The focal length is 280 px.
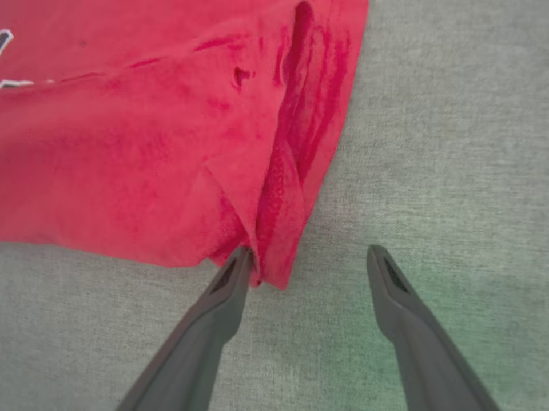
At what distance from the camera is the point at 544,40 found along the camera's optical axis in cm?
10.8

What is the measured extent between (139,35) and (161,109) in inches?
1.98

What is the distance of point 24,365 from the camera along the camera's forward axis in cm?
16.8

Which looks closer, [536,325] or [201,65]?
[536,325]

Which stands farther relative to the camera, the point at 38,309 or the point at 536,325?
the point at 38,309

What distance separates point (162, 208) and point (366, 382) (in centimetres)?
11.8

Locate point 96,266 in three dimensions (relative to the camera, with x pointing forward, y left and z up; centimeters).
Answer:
(15.2, 9.0, -3.1)

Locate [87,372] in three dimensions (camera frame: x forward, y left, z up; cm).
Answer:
(15.5, 9.8, -8.8)

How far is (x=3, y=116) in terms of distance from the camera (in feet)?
0.568

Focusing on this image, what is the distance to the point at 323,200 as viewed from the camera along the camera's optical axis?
123 mm

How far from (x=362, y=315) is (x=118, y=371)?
0.126m

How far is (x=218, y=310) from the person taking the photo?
0.079 metres

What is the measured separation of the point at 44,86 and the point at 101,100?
0.151ft

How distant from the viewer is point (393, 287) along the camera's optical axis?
0.081 metres

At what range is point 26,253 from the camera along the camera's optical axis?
16.5 centimetres

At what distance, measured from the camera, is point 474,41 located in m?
0.116

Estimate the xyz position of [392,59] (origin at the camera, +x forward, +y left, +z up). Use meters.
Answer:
(0.123, -0.054, 0.067)

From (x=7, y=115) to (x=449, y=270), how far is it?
9.73 inches

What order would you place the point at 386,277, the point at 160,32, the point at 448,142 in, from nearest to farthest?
the point at 386,277 < the point at 448,142 < the point at 160,32

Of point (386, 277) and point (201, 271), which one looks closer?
point (386, 277)

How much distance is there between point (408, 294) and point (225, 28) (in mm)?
140

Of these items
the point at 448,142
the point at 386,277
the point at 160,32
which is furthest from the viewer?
the point at 160,32

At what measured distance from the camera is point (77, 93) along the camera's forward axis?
160 millimetres
